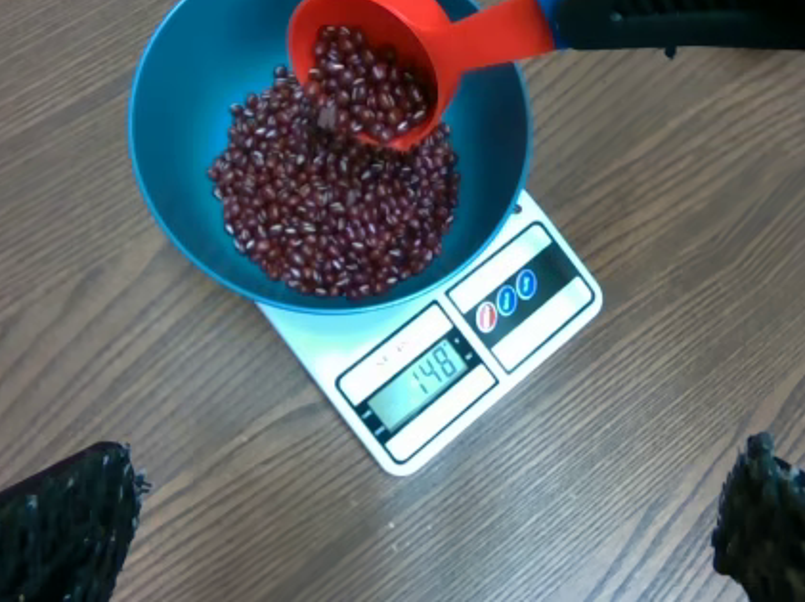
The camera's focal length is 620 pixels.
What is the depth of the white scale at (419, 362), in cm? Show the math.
Physical span ≈ 15.1 cm
Edge pixels: (327, 397), (552, 225)
Span in the image = √((552 - 327)² + (397 - 225)²) = 283 px
Distance from the camera = focal length × physical span / span in the image = 620 × 15.1 / 283 = 33.1 cm
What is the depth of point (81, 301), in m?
0.33
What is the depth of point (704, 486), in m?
0.34
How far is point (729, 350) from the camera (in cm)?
36.4
